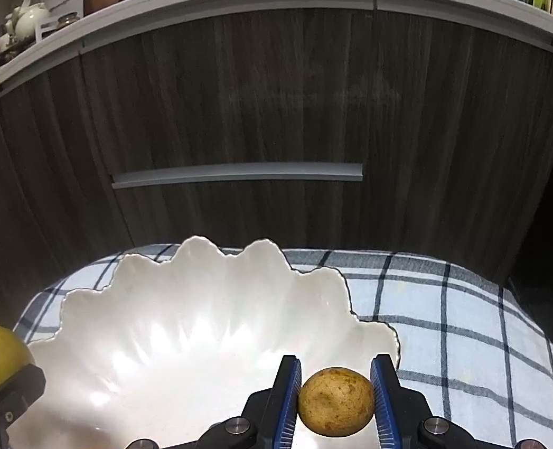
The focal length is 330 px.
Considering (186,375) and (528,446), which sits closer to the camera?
(528,446)

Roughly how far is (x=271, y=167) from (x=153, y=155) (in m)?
0.264

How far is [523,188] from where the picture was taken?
1.868 feet

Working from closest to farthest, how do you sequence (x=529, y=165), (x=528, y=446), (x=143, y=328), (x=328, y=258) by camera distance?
(x=528, y=446)
(x=143, y=328)
(x=328, y=258)
(x=529, y=165)

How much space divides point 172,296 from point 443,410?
236 millimetres

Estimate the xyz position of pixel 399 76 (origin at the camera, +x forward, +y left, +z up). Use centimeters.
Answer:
(50.8, -20.2, 27.0)

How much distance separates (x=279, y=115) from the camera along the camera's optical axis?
0.592 meters

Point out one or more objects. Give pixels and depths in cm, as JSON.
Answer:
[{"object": "small speckled brown fruit", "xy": [336, 409], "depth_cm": 9.0}]

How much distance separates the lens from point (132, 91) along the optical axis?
0.588m

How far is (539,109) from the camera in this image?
0.464 meters

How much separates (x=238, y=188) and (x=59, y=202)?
1.789 ft

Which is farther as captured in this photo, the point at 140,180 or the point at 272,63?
the point at 140,180

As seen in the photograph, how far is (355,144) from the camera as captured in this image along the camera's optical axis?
1.972 feet

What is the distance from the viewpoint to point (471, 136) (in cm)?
53.8

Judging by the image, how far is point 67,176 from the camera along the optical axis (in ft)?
2.379

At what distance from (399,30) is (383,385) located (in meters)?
0.562

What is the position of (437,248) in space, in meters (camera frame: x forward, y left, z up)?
(0.710, -0.381, -0.050)

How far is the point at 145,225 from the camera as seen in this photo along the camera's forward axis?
790 mm
